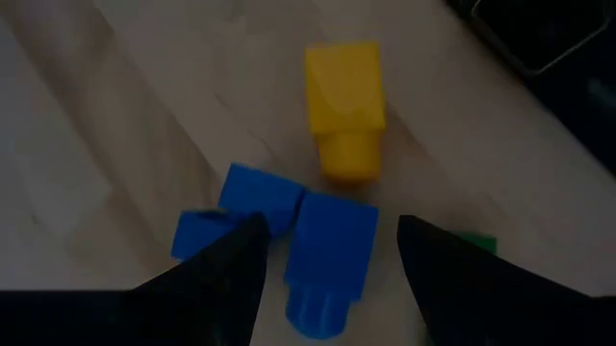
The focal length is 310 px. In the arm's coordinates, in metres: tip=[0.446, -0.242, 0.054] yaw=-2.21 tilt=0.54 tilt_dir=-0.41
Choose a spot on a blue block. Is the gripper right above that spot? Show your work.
Blue block: pixel (331, 252)
Where the gripper would land: (340, 230)
Gap right in the picture ≈ -0.004 m
Gap up in the picture ≈ -0.008 m
Picture right, in the arm's axes = (cos(yaw), sin(yaw)) = (cos(-2.21), sin(-2.21)) = (-0.597, -0.803)
Picture up, in the arm's axes = (-sin(yaw), cos(yaw)) = (0.803, -0.597)
Move = gap right × picture right + gap up × picture up = -0.004 × (-0.597, -0.803) + (-0.008) × (0.803, -0.597) = (-0.004, 0.008) m
New position = tip + move = (0.446, -0.242) + (-0.004, 0.008) = (0.442, -0.234) m
Length of the move = √((-0.004)² + 0.008²) = 0.009 m
Lined up (within 0.02 m)? 0.009 < 0.02, so yes
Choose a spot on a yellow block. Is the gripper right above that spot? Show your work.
Yellow block: pixel (344, 102)
Where the gripper would land: (340, 230)
Gap right in the picture ≈ 0.003 m
Gap up in the picture ≈ 0.052 m
Picture right, in the arm's axes = (cos(yaw), sin(yaw)) = (cos(-2.21), sin(-2.21)) = (-0.597, -0.803)
Picture up, in the arm's axes = (-sin(yaw), cos(yaw)) = (0.803, -0.597)
Move = gap right × picture right + gap up × picture up = 0.003 × (-0.597, -0.803) + 0.052 × (0.803, -0.597) = (0.040, -0.033) m
New position = tip + move = (0.446, -0.242) + (0.040, -0.033) = (0.486, -0.275) m
Length of the move = √(0.040² + (-0.033)²) = 0.052 m
Lined up (within 0.02 m)? 0.052 ≥ 0.02, so no
